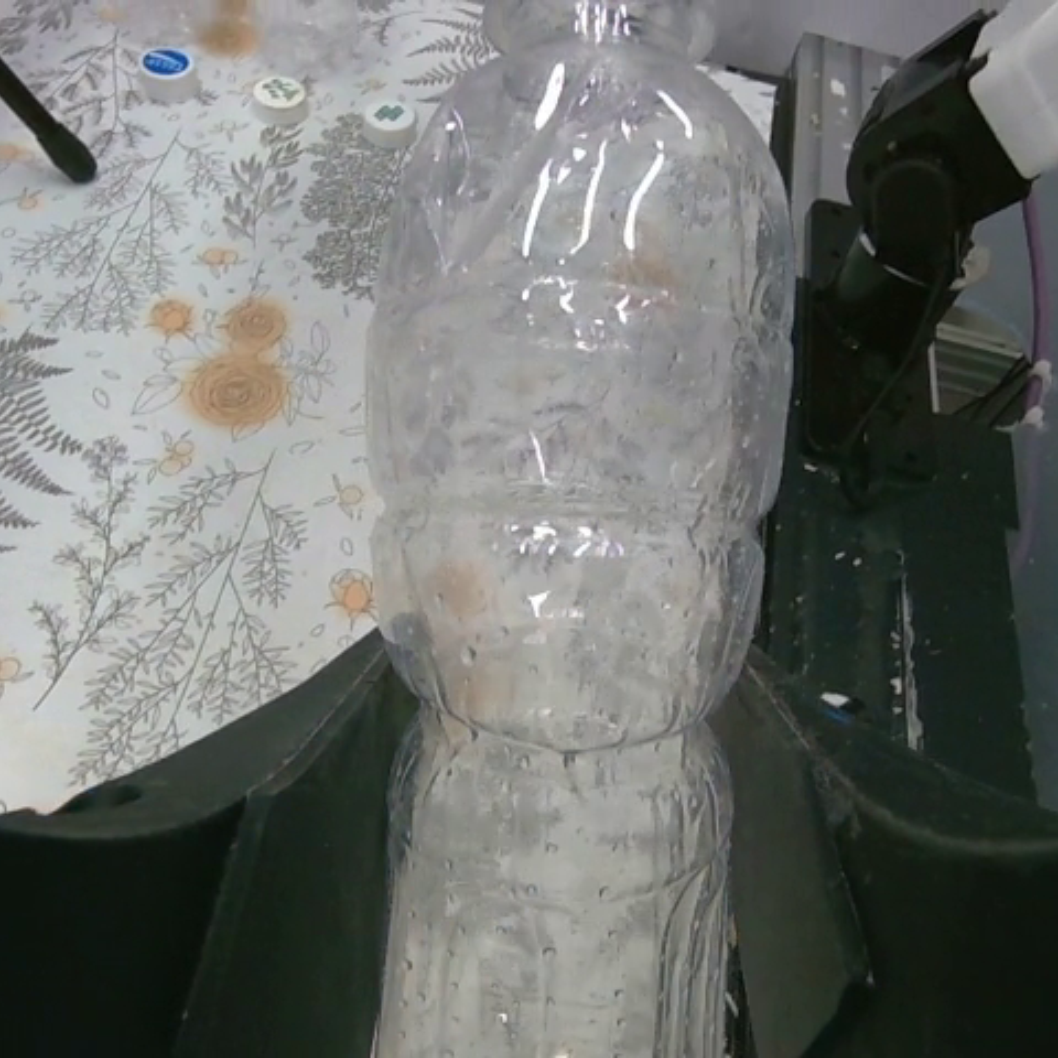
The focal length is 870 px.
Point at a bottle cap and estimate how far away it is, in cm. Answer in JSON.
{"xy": [278, 98], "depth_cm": 48.9}
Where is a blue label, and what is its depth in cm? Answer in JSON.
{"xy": [162, 60], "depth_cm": 48.3}
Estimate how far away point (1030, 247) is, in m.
0.557
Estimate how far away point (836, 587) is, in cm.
39.7
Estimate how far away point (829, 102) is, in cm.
60.2
